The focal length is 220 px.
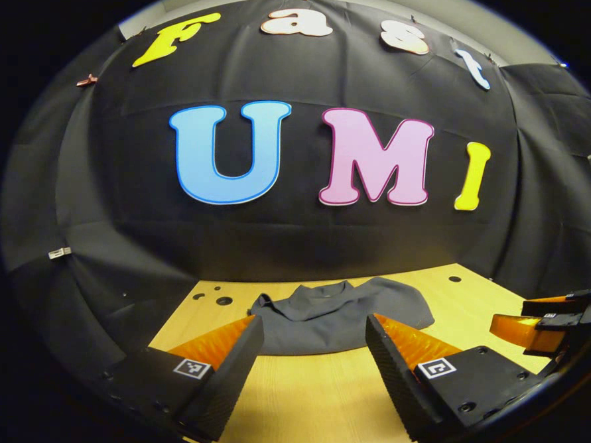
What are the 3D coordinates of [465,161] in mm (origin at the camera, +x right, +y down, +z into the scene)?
(593, -247, 542)

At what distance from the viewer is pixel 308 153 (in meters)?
0.521

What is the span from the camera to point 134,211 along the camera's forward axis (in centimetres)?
54.6

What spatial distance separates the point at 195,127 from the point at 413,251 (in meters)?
0.824

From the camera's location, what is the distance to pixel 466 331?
1.077ft

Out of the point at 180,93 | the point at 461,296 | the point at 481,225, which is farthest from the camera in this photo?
the point at 481,225

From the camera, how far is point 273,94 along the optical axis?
45.9cm

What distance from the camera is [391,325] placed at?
0.112m

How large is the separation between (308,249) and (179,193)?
0.430 m

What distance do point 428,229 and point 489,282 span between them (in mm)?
397

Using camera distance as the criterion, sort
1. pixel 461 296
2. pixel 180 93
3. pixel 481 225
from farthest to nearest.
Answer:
pixel 481 225
pixel 461 296
pixel 180 93

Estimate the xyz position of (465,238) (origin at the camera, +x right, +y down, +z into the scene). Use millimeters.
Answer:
(700, 78, 670)

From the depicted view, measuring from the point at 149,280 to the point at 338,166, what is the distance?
0.768m

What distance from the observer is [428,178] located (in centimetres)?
56.3

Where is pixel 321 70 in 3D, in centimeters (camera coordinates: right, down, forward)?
(5.8, -47.0, 44.0)

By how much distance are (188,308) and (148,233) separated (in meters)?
0.300

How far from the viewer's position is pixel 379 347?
98 mm

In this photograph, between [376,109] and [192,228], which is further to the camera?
[192,228]

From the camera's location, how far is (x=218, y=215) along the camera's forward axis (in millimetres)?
576

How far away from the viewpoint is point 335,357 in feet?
1.103

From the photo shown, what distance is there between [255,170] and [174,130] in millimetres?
275

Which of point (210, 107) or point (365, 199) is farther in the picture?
point (365, 199)

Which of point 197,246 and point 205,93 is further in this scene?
point 197,246
